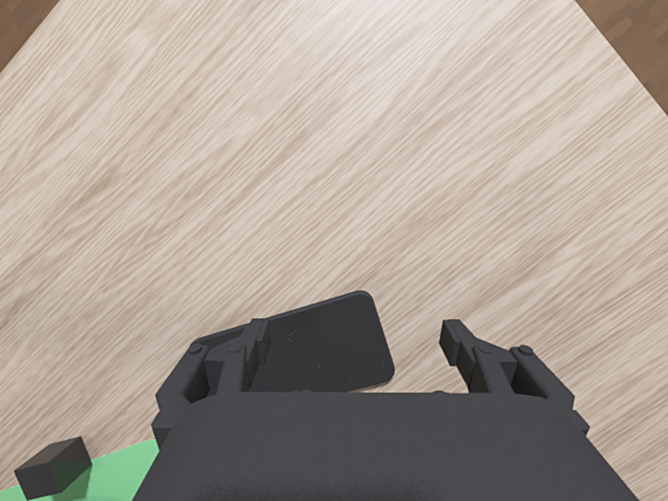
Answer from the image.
- If we only count the gripper's forward direction, how far is the block from the fingertips (mm)?
- 44 mm
- Left or right of the claw is the phone?
- Left
- would 55 mm of forward travel leave the gripper short of the phone
- Yes
- What would it take, sideways and vertically, for the arm to point at the block (mm)?
- 238 mm to the left, 170 mm down
- Which is closest to the gripper fingers — the spot at (x=199, y=215) or the spot at (x=630, y=454)?
- The spot at (x=199, y=215)
- Is the gap between the fingertips and the spot at (x=523, y=20) smaller than 340 mm?
- Yes
